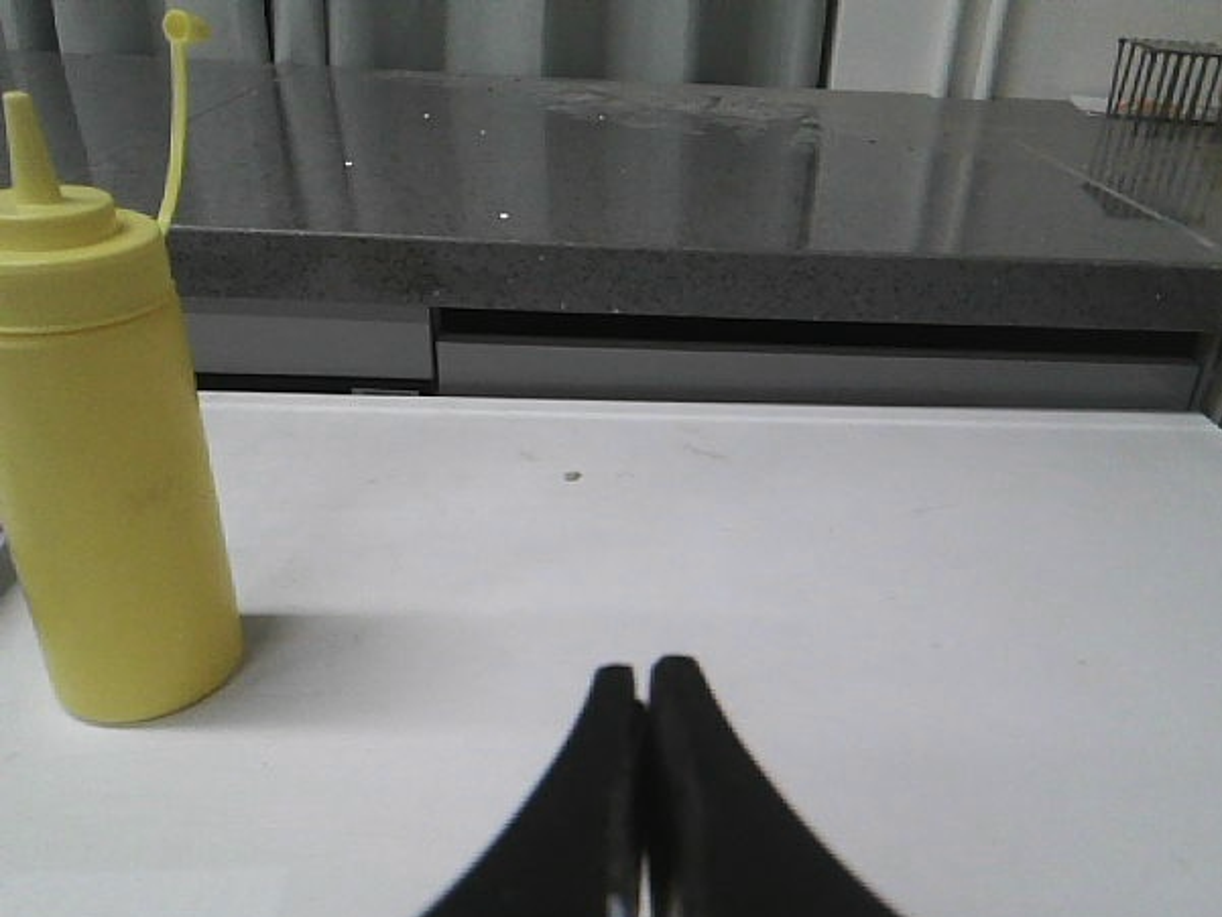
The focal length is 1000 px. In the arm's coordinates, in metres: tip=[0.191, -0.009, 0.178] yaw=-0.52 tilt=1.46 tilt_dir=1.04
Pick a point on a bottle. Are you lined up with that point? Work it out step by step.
Bottle: pixel (110, 519)
Where the gripper would land if lowered vertically: below the picture
Gap right in the picture ≈ -0.166 m
Gap up in the picture ≈ 0.178 m
Picture right, in the arm's axes = (cos(yaw), sin(yaw)) = (cos(-0.52), sin(-0.52)) = (0.868, -0.497)
Picture up, in the arm's axes = (-sin(yaw), cos(yaw)) = (0.497, 0.868)
Move = gap right × picture right + gap up × picture up = -0.166 × (0.868, -0.497) + 0.178 × (0.497, 0.868) = (-0.056, 0.237) m
Target = tip + move = (0.191, -0.009) + (-0.056, 0.237) = (0.135, 0.228) m
Distance to move = √((-0.056)² + 0.237²) = 0.244 m
Lined up (within 0.02 m)? 0.244 ≥ 0.02, so no
